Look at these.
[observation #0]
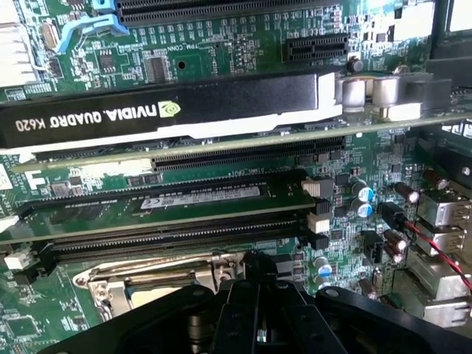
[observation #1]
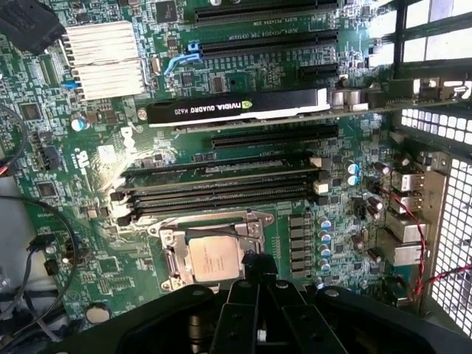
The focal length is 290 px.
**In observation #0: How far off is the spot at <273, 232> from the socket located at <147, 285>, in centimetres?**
approximately 7.7 cm

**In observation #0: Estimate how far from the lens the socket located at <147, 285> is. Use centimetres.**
approximately 16.3 cm

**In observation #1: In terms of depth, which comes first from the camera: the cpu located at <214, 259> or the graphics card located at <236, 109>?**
the graphics card

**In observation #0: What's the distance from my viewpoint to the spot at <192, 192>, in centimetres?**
approximately 13.9 cm

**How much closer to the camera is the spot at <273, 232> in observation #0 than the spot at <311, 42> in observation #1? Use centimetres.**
2.8 cm

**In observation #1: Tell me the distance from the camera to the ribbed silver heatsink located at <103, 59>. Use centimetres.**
approximately 18.4 cm

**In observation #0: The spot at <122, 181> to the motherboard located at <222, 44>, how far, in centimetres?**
approximately 8.0 cm

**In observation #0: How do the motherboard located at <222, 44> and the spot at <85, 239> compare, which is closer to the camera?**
the motherboard located at <222, 44>

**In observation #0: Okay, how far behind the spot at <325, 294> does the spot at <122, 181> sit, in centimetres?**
approximately 4.3 cm

